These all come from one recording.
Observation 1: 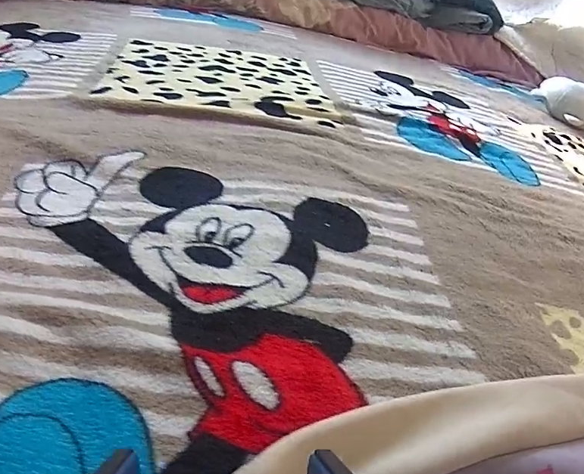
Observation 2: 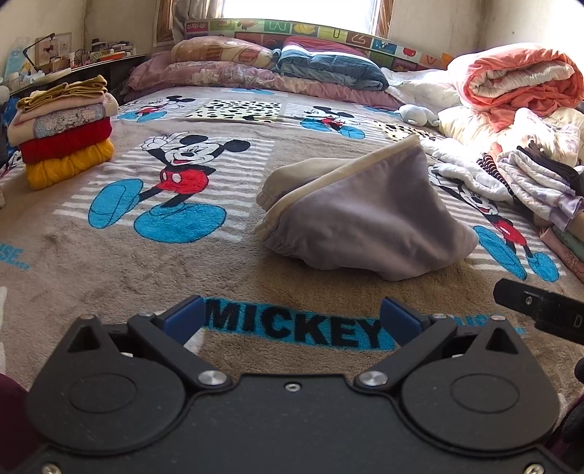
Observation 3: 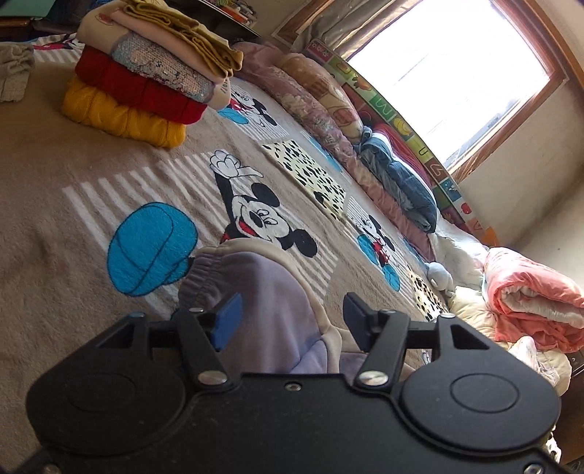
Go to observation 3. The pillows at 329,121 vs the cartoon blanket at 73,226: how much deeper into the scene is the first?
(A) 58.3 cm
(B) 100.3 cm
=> B
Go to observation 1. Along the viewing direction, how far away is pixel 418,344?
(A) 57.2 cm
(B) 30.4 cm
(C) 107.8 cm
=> B
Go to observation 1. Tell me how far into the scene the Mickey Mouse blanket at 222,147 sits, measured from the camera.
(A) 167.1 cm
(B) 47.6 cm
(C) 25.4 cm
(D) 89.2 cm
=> B
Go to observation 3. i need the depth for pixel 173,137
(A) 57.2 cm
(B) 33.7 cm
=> B
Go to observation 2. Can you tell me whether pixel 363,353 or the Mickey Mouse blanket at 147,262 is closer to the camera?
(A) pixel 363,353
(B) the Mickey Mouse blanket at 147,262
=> A
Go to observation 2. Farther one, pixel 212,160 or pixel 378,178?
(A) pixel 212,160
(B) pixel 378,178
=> A
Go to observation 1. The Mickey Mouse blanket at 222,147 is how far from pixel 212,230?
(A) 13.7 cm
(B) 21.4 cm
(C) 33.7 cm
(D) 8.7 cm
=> A
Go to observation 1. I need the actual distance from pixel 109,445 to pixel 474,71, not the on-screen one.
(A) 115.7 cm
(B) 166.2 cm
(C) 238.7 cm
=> A
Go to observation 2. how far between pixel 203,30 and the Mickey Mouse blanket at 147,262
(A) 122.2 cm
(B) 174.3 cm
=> B
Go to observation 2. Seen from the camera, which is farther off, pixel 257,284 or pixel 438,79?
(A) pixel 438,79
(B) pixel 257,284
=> A
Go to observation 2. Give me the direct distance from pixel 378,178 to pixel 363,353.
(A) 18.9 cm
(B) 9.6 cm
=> A
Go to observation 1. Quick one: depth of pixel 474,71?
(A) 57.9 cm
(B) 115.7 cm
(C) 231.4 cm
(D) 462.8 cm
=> B
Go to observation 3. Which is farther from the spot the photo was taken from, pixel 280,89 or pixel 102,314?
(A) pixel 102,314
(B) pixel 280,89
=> B
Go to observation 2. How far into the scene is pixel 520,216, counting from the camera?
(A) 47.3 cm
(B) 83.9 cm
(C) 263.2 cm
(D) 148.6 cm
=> A
